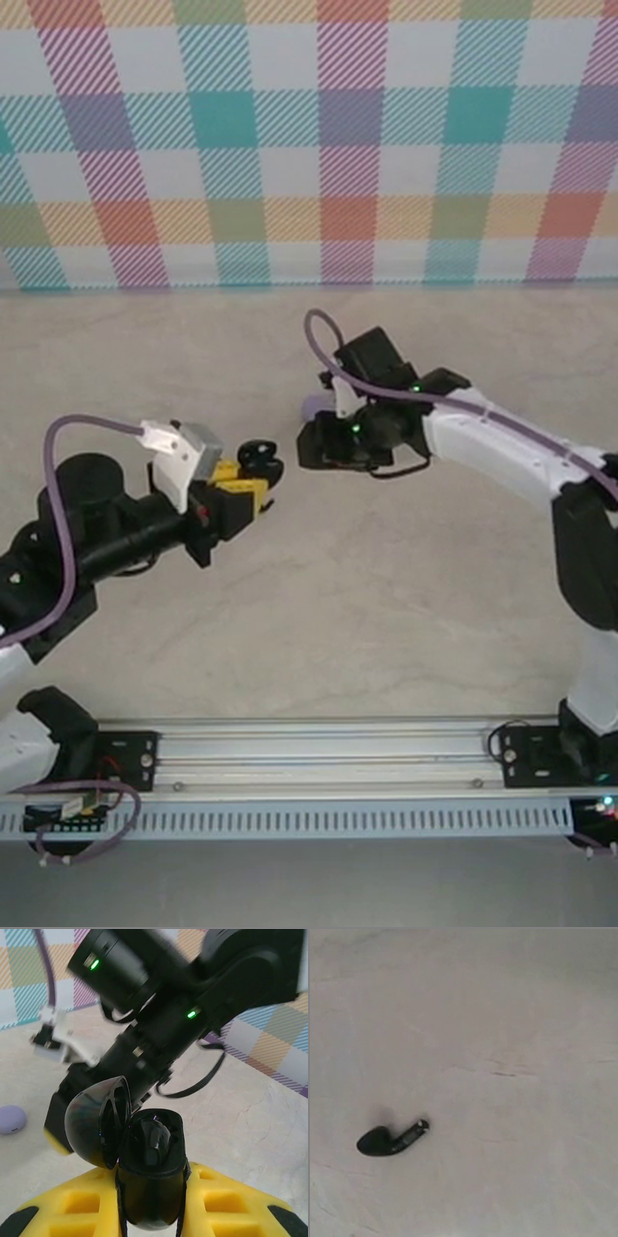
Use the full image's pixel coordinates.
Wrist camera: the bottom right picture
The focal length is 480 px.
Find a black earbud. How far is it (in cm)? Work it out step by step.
Pixel: (388, 1140)
Edges: (356, 1146), (423, 1134)
Size in pixels = √((423 - 356)² + (1146 - 1134)²) = 68 px
Physical size ≈ 3.0 cm
Depth = focal length × physical size / size in pixels = 480 × 3.0 / 68 = 21.2 cm
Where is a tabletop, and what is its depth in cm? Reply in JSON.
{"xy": [586, 987], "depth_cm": 17.0}
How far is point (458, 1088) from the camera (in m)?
0.198
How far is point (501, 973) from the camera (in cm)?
18.5
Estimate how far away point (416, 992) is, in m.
0.204
